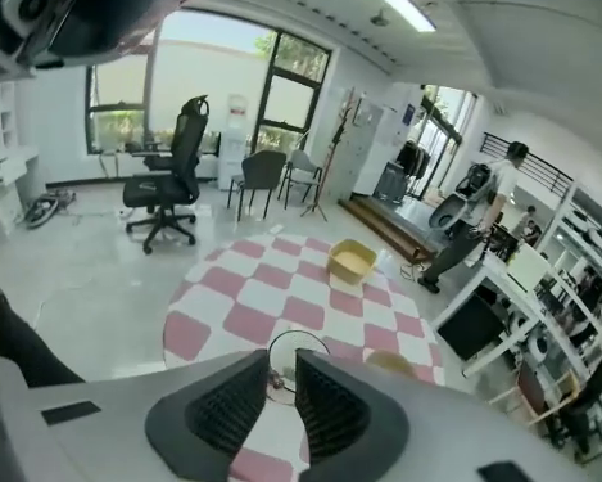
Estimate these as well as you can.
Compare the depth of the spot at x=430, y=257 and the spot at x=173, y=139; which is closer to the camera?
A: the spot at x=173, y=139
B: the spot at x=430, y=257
A: the spot at x=173, y=139
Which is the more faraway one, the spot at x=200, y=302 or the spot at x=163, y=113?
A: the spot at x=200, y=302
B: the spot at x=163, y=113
B: the spot at x=163, y=113
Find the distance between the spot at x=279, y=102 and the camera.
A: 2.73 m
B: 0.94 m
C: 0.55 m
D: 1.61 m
A: 2.73 m
